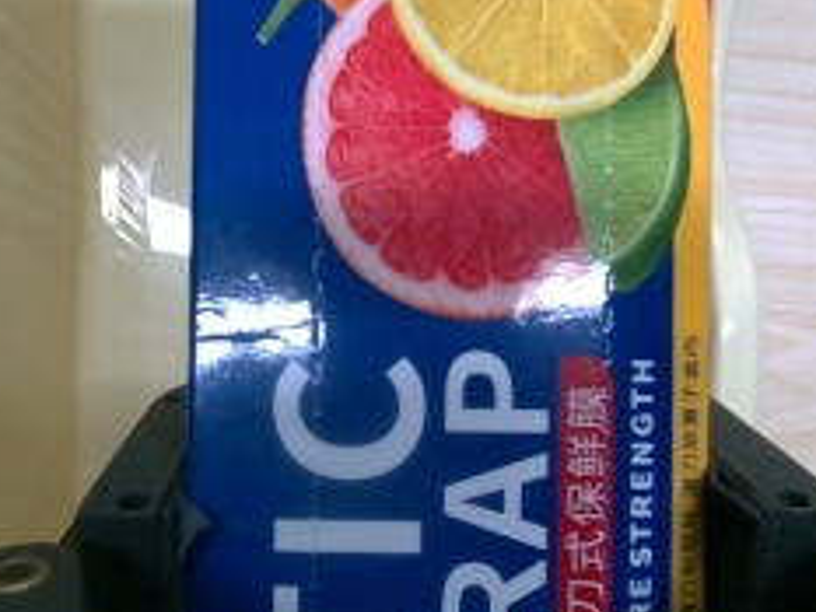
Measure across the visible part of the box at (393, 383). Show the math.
Real size ~ 5.3 cm
Endpoints: (195, 381), (706, 387)
Apparent size = sqrt((706 - 195)**2 + (387 - 381)**2) = 511 px
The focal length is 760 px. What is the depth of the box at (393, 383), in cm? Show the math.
Distance from the camera = focal length * real size / apparent size = 760 * 5.3 / 511 = 7.9 cm
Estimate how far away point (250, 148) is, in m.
0.078
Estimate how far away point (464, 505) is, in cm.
7.8
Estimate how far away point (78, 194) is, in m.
0.255
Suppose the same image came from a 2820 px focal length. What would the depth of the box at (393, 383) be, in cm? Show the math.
Distance from the camera = focal length * real size / apparent size = 2820 * 5.3 / 511 = 29.2 cm
